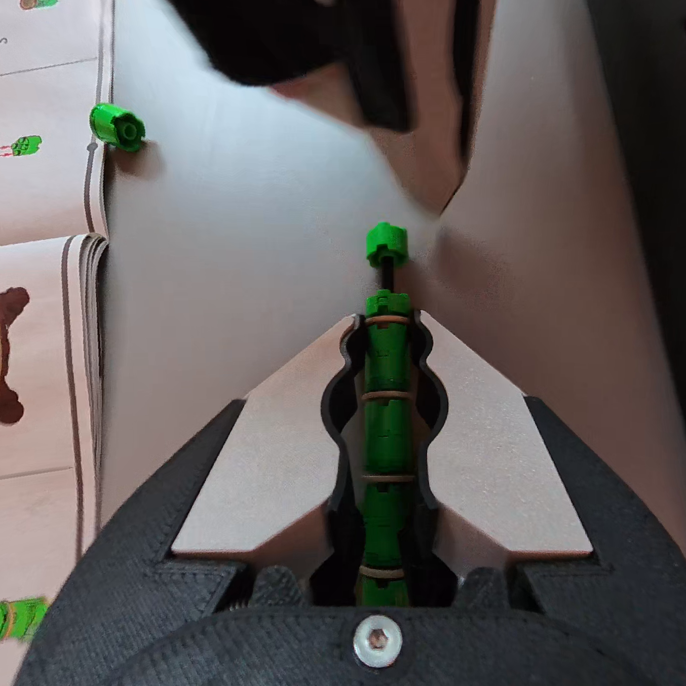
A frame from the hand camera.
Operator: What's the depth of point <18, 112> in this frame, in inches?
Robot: Around 8.4 inches.
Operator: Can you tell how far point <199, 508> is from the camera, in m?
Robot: I'd say 0.073 metres.
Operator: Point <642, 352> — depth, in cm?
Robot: Maybe 13.4 centimetres.
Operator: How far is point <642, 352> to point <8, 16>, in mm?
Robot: They're about 336 millimetres apart.
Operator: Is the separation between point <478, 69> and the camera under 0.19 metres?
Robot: Yes.
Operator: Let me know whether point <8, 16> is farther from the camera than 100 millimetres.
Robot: Yes.
